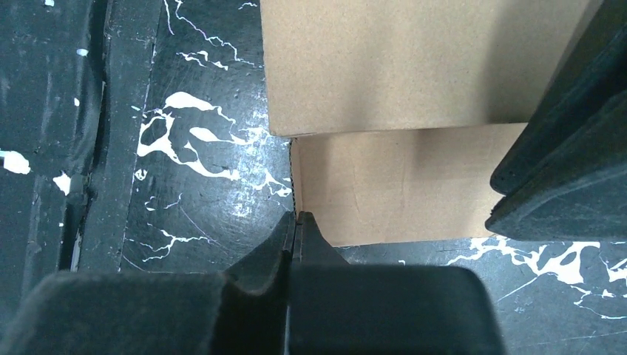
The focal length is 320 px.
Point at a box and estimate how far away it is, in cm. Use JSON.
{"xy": [408, 79], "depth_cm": 8.9}
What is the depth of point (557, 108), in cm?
8.9
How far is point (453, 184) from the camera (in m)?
0.161
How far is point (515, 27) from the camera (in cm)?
8.5
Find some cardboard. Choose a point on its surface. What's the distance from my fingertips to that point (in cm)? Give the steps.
Where the fingertips would meet: at (297, 218), depth ~ 14.9 cm
Cardboard: at (381, 64), depth ~ 8.8 cm
Ahead = object depth - fingertip depth = 8.8 - 14.9 = -6.1 cm
Right of the fingertips ~ 2.6 cm
Down from the fingertips ~ -4.9 cm
Distance = sqrt(ahead**2 + right**2 + down**2) = sqrt((-6.1)**2 + 2.6**2 + (-4.9)**2) = 8.2 cm
